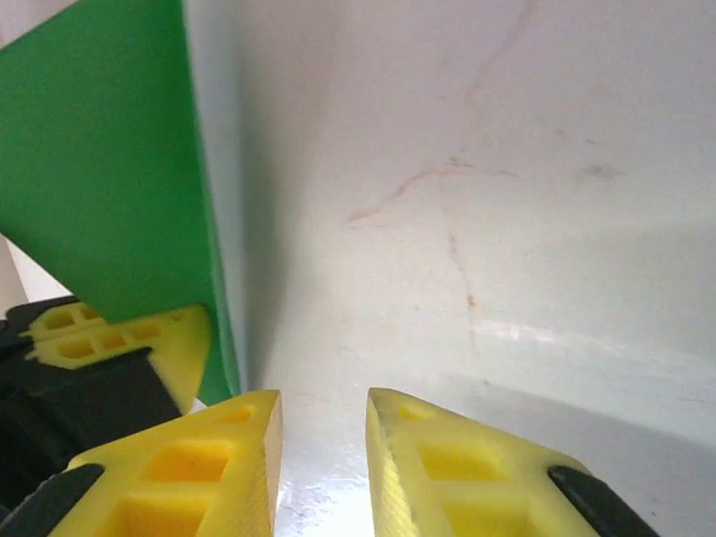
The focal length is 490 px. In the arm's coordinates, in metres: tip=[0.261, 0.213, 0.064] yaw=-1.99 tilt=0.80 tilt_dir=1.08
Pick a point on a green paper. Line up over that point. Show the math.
Green paper: at (66, 137)
Going straight down, the gripper lands at: (467, 313)
Error right in the picture ≈ -0.103 m
Error up in the picture ≈ 0.039 m
Picture right, in the arm's axes = (cos(yaw), sin(yaw)) = (cos(-1.99), sin(-1.99)) = (-0.407, -0.913)
Picture up, in the arm's axes = (-sin(yaw), cos(yaw)) = (0.913, -0.407)
Move = error right × picture right + error up × picture up = -0.103 × (-0.407, -0.913) + 0.039 × (0.913, -0.407) = (0.078, 0.078) m
New position = tip + move = (0.261, 0.213) + (0.078, 0.078) = (0.339, 0.291) m
Length of the move = √(0.078² + 0.078²) = 0.110 m
Lined up before the move (within 0.02 m)? 0.110 ≥ 0.02, so no
